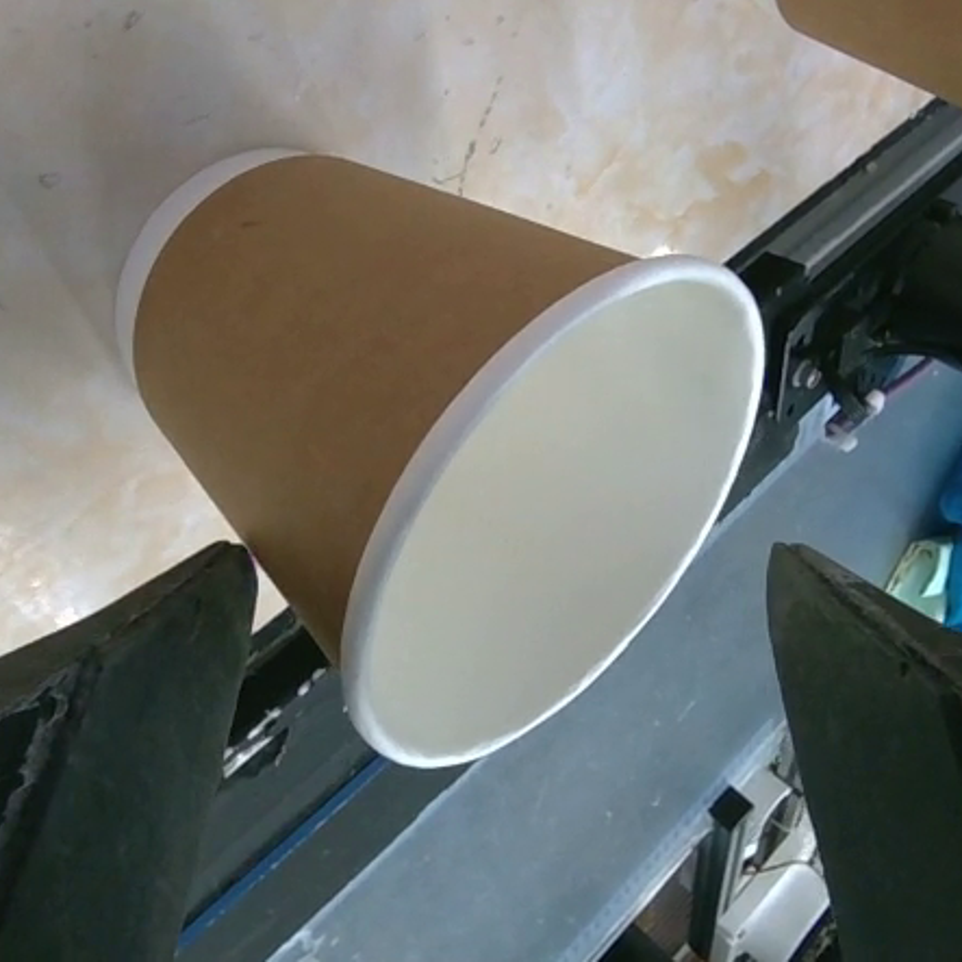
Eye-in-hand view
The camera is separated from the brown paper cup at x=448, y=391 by 4.4 inches.
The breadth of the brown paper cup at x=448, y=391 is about 4.0 inches.
